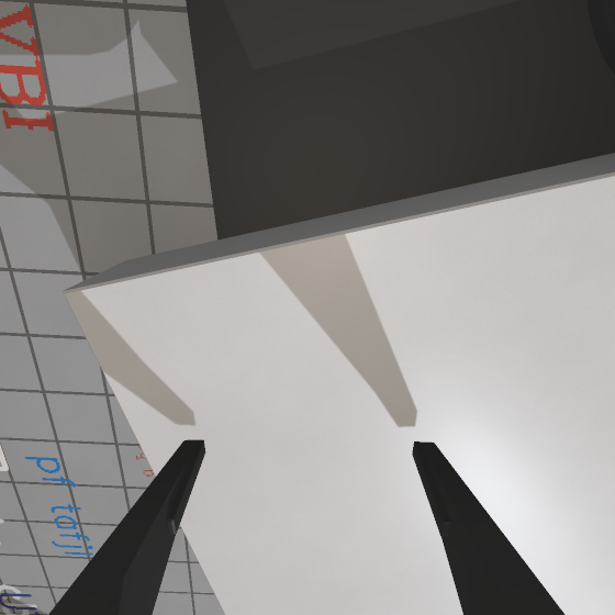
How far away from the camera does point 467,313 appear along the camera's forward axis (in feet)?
0.328

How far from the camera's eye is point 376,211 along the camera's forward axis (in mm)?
112

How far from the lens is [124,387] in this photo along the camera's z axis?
0.110m

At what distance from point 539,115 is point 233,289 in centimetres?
11.7

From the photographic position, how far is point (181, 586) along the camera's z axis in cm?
21.2

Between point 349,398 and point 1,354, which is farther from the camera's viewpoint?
point 1,354

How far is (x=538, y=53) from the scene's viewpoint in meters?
0.109

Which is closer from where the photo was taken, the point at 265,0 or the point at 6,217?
the point at 265,0

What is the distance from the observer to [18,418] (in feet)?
0.544

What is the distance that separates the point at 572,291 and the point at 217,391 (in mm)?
109

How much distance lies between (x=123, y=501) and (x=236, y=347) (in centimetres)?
14.5

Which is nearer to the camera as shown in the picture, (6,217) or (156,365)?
(156,365)

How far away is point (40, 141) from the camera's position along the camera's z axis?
121 mm

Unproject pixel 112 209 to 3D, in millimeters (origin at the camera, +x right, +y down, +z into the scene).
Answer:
(-73, -37, 129)

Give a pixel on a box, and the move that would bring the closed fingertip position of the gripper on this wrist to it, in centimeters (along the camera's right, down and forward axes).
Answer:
(375, 375), offset (2.1, -2.4, -0.4)

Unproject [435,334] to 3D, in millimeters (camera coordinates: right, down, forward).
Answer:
(38, 8, 102)

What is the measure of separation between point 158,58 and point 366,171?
0.254 feet

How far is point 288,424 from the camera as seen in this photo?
115 mm
